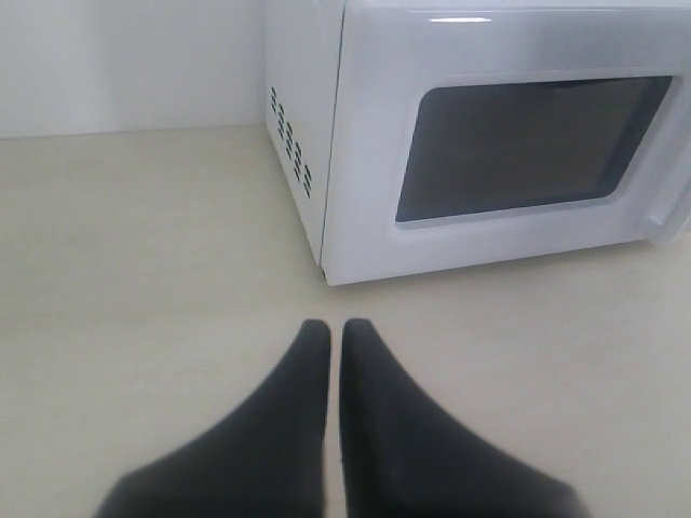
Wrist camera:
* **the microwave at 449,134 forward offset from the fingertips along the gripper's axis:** 29 centimetres
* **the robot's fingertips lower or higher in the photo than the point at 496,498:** higher
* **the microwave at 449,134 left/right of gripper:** right
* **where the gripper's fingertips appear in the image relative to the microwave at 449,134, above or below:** below
